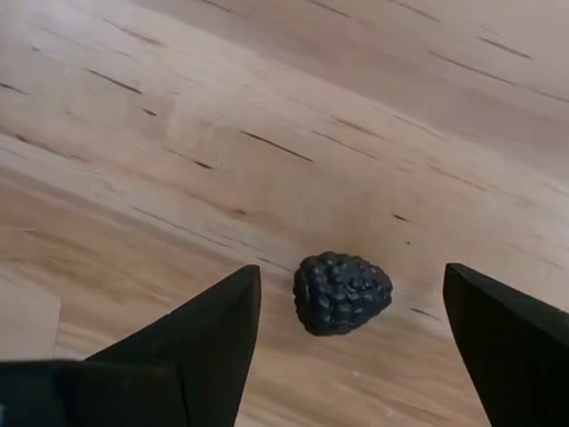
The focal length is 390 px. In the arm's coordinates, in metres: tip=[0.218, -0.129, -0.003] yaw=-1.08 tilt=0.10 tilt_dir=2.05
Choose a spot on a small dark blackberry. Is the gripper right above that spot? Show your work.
Small dark blackberry: at (343, 286)
Going straight down, the gripper lands at: (357, 279)
Error right in the picture ≈ -0.003 m
Error up in the picture ≈ 0.003 m
Picture right, in the arm's axes = (cos(yaw), sin(yaw)) = (cos(-1.08), sin(-1.08)) = (0.471, -0.882)
Picture up, in the arm's axes = (-sin(yaw), cos(yaw)) = (0.882, 0.471)
Move = error right × picture right + error up × picture up = -0.003 × (0.471, -0.882) + 0.003 × (0.882, 0.471) = (0.001, 0.004) m
Target = tip + move = (0.218, -0.129) + (0.001, 0.004) = (0.219, -0.125) m
Length of the move = √(0.001² + 0.004²) = 0.004 m
Lined up (within 0.02 m)? 0.004 < 0.02, so yes
